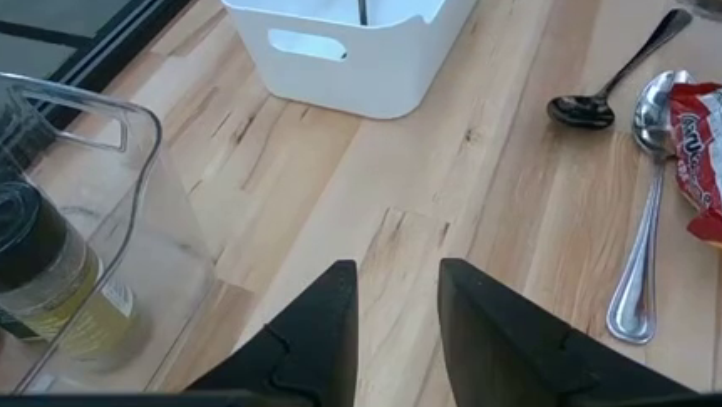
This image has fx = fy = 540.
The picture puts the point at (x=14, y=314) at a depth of 233 mm.
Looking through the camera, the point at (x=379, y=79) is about 344 mm away.
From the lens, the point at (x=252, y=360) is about 65 mm away.
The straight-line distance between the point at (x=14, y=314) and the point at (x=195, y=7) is 359 mm.
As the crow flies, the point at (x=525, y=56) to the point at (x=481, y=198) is 137 mm.
